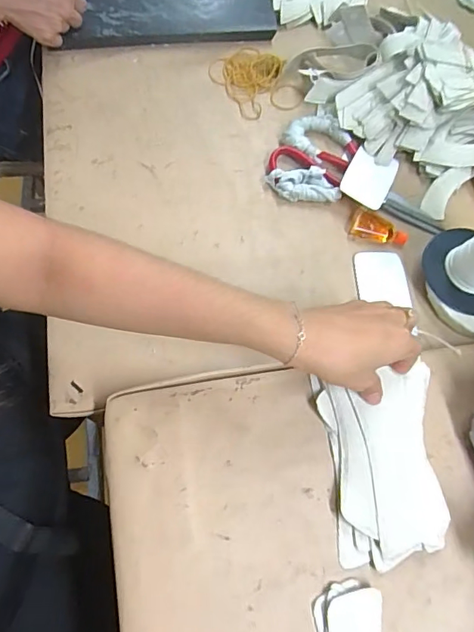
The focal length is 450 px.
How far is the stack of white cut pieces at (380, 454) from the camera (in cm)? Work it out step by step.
Edge pixels: (381, 370), (409, 556)
Real span ≈ 16.3 cm
Span in pixels = sqrt((409 - 381)^2 + (556 - 370)^2) = 188 px
Distance from the camera = focal length * real span / span in pixels = 450 * 16.3 / 188 = 39.0 cm
